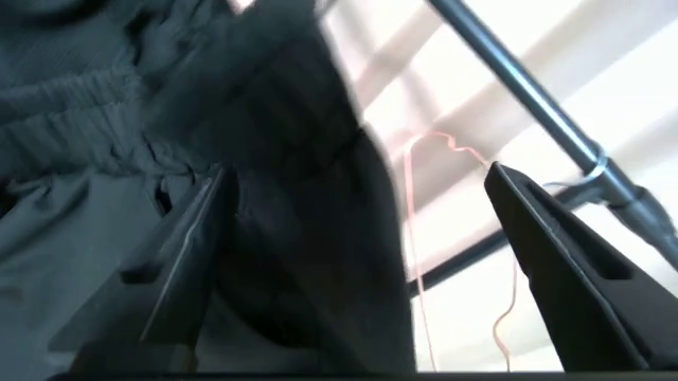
Prompt: From the camera, how far is the point at column 539, row 108 (millimeters)?
Response: 390 millimeters

Prompt: depth of the point at column 639, row 196
Use millimeters.
Response: 370 millimeters

Prompt: how far apart the point at column 602, row 178 and the point at column 539, row 108
Use millimeters.
Response: 104 millimeters

Prompt: Report the depth value at the point at column 602, row 178. Use millimeters.
Response: 378 millimeters

